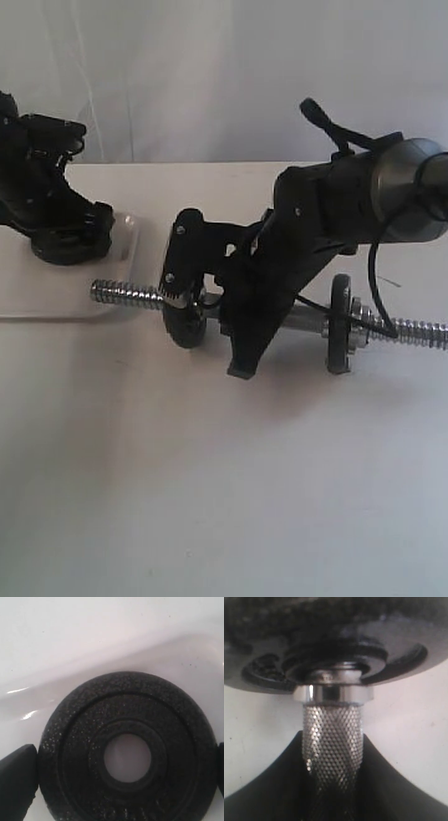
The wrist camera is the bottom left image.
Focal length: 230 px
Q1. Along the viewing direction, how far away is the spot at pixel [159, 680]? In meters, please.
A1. 0.118 m

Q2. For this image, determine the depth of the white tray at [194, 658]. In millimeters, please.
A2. 136 mm

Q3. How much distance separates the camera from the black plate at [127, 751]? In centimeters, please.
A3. 13.1 cm

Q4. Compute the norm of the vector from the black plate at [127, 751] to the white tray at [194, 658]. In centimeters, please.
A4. 6.9 cm

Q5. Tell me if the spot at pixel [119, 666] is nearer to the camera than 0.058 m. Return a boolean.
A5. False

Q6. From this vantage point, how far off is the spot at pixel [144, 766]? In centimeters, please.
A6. 12.9 cm

